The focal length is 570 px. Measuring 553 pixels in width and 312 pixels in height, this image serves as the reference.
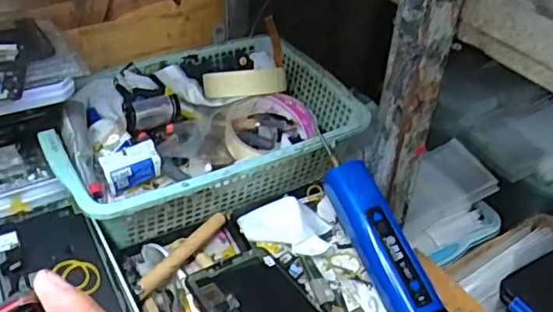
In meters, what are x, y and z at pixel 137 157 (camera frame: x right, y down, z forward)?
(-0.115, 0.002, 0.471)

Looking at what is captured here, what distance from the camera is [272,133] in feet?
1.775

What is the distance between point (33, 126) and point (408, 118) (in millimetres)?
301

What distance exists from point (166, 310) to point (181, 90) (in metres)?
0.209

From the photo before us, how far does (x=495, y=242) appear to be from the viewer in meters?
0.610

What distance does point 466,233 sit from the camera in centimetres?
63.2

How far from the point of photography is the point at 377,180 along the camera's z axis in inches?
17.74

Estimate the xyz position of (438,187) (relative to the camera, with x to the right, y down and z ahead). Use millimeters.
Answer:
(186, 36, 653)

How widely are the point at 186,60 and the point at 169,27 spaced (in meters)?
0.038

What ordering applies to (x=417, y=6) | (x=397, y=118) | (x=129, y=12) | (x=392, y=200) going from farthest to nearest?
(x=129, y=12), (x=392, y=200), (x=397, y=118), (x=417, y=6)

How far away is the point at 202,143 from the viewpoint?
56.6 centimetres

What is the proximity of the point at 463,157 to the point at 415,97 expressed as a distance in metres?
0.316

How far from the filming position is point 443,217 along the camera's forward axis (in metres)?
0.641

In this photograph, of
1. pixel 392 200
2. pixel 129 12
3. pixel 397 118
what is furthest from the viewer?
pixel 129 12

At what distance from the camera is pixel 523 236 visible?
60.2 cm

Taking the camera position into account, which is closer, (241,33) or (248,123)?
(248,123)

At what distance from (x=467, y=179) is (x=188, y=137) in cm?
32.9

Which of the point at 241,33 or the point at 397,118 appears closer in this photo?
the point at 397,118

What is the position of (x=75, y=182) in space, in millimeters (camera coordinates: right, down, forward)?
(-151, 20, 424)

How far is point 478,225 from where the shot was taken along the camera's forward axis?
642 millimetres

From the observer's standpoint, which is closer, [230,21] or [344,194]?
[344,194]

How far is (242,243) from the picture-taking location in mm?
466

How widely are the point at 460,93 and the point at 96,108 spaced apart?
49.5 centimetres
